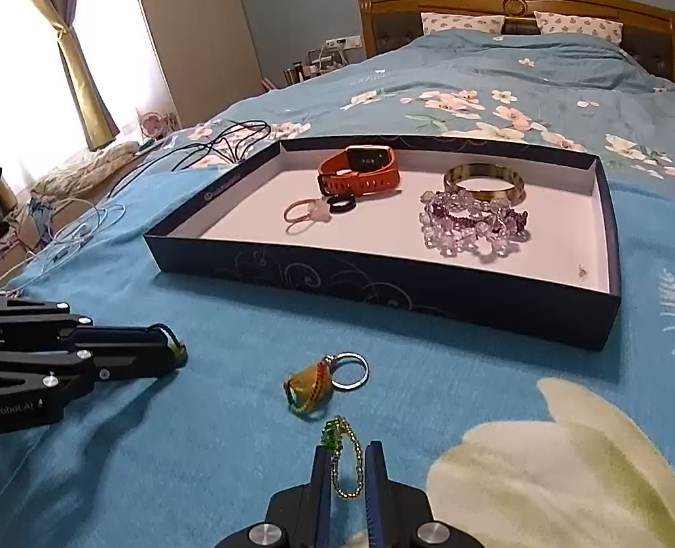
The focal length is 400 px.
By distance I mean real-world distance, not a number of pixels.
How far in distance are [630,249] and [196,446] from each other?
0.269 m

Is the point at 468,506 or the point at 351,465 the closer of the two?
the point at 468,506

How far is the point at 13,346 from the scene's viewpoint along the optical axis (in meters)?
0.166

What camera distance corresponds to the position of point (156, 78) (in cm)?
218.3

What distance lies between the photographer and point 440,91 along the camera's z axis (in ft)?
2.571

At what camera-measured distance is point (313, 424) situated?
0.502 feet

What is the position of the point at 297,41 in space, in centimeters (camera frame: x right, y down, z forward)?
(-27.7, -166.1, 249.0)

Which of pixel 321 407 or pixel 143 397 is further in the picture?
pixel 143 397

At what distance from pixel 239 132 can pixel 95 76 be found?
1811 mm

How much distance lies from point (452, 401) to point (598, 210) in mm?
184

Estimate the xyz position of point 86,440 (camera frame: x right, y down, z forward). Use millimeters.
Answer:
(-132, 79, 166)

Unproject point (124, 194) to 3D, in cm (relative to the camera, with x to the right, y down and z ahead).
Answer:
(-30.1, -12.8, 51.4)

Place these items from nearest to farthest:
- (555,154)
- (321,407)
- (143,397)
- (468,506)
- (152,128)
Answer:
(468,506)
(321,407)
(143,397)
(555,154)
(152,128)

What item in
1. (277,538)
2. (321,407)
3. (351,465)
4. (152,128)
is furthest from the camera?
(152,128)

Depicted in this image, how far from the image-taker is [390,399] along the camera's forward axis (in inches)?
6.14

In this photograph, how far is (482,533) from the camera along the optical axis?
102 mm

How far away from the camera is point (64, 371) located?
14.1 cm

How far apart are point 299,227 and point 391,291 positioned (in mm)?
119

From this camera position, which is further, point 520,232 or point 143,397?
point 520,232

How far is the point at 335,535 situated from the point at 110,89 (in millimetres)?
2834

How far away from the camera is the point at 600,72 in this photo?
1.211m

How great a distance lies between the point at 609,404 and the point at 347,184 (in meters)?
0.238

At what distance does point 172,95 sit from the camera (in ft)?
7.354
